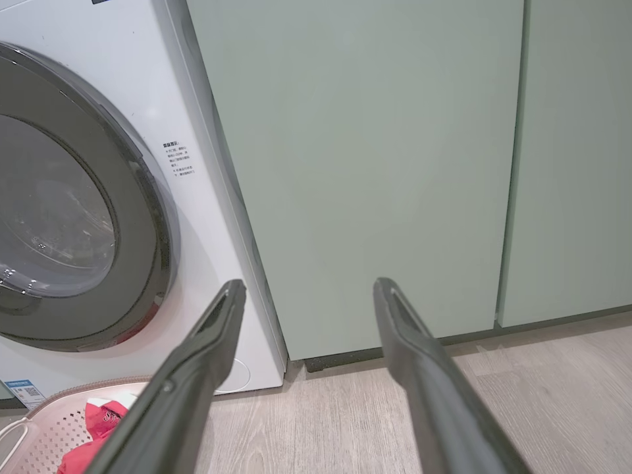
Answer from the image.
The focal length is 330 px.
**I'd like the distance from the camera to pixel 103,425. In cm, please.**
56.6 cm.

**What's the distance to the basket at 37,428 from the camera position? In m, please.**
0.553 m or so.

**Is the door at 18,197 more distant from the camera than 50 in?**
No.

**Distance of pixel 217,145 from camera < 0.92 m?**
Yes.

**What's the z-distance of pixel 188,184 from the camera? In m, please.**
That's 0.480 m.

